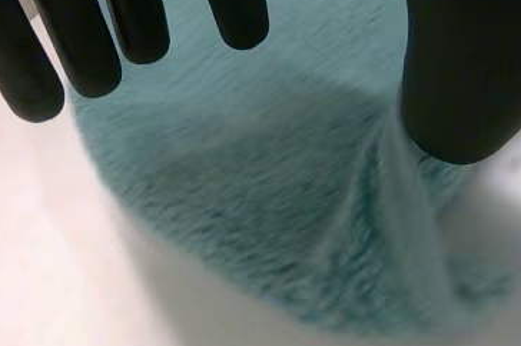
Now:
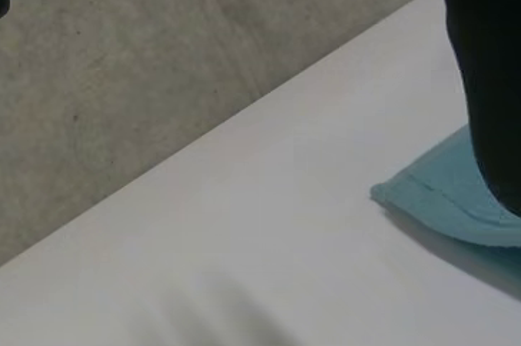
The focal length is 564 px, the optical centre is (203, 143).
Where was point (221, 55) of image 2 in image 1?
out of view
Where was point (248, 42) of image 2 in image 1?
out of view
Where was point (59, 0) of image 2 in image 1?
out of view
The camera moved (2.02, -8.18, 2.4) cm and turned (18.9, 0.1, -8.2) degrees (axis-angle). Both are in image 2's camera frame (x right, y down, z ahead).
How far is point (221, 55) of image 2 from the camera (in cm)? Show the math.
Match in image 1: out of view, so can't triangulate
Estimated depth ≈ 70.0 cm
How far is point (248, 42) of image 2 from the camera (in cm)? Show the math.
Match in image 1: out of view, so can't triangulate
Estimated depth ≈ 70.9 cm
